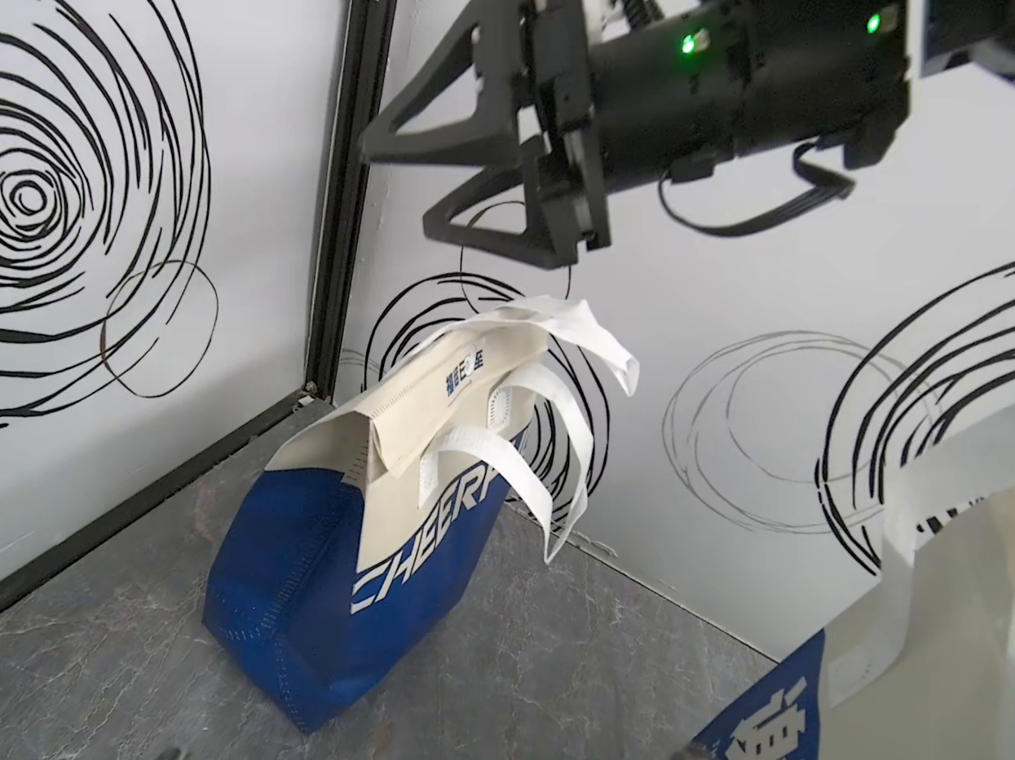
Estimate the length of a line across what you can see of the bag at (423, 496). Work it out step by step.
Real span ≈ 31.1 cm
Edges: (225, 645), (622, 348)
Apparent span = sqrt((622 - 225)^2 + (645 - 348)^2) = 496 px
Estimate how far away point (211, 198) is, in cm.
46.4
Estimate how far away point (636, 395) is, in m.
0.553
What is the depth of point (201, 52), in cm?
39.4
